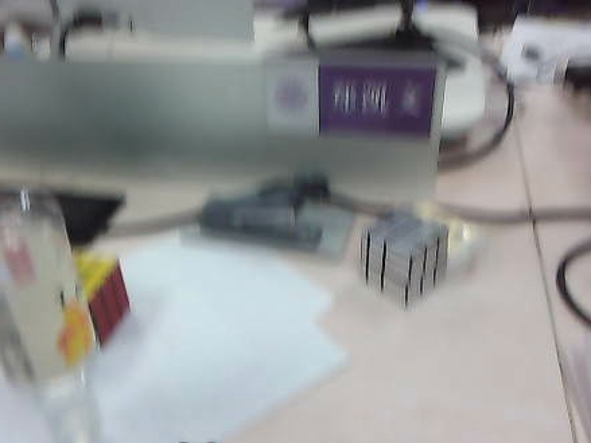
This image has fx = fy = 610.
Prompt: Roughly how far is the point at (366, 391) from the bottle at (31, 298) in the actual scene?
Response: ~27.1 cm.

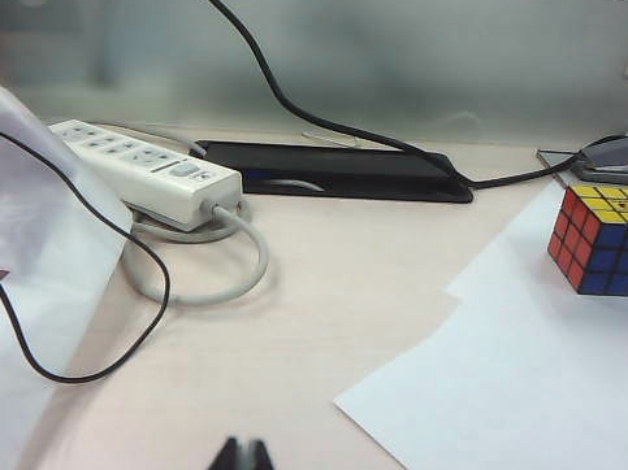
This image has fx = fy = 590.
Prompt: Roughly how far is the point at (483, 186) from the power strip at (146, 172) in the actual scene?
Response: ~30.9 cm.

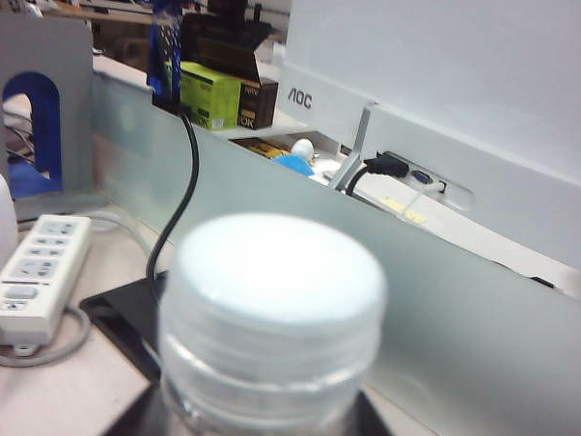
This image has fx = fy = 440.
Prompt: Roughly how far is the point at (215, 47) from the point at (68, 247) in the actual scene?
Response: ~47.4 cm.

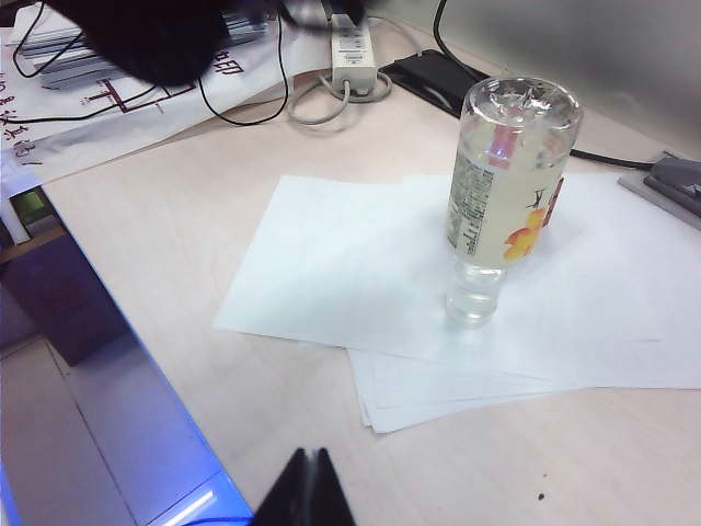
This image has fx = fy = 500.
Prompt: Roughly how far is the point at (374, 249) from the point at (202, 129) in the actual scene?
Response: ~29.7 cm.

